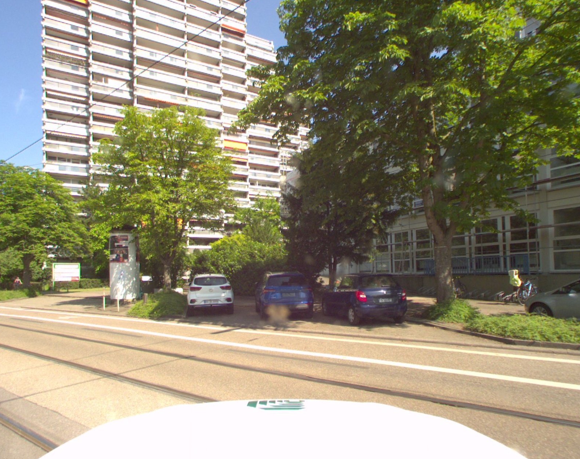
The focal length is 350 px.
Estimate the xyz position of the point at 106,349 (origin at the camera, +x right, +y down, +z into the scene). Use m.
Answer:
(-3.83, 2.45, 6.96)

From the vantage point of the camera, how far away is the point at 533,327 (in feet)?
24.5

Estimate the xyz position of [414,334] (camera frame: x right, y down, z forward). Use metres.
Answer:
(2.99, 2.52, 8.58)

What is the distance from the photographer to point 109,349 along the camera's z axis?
7.02m

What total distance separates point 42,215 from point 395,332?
90.9 feet

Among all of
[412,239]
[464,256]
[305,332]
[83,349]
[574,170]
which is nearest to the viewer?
[83,349]

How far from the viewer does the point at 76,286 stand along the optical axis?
3755cm

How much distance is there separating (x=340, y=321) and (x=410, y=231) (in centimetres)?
1443

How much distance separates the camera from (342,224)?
15.9m

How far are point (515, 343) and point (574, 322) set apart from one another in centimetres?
286

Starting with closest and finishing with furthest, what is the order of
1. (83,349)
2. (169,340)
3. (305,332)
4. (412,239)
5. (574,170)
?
1. (83,349)
2. (169,340)
3. (305,332)
4. (574,170)
5. (412,239)

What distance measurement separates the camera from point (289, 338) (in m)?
8.32

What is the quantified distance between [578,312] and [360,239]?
896 cm

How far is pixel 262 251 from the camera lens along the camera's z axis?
75.6 ft

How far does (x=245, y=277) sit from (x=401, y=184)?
992 centimetres

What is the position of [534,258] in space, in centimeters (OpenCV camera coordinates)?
(1172, 145, 1768)

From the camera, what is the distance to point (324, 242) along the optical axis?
57.0 ft

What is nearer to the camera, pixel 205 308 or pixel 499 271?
pixel 205 308

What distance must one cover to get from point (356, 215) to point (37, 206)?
24730mm

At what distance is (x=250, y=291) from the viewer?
1997 cm

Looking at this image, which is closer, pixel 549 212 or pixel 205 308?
pixel 205 308

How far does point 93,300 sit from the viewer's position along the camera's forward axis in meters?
22.0

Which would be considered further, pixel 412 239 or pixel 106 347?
pixel 412 239
